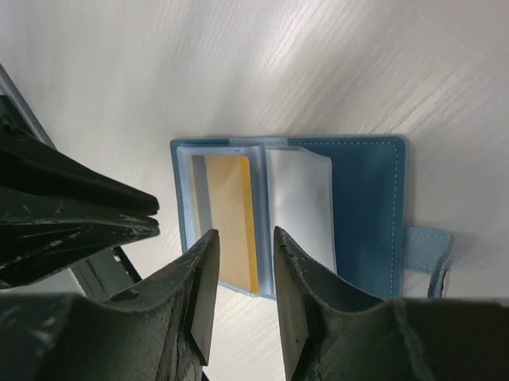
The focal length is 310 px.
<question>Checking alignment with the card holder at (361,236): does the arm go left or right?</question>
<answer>right</answer>
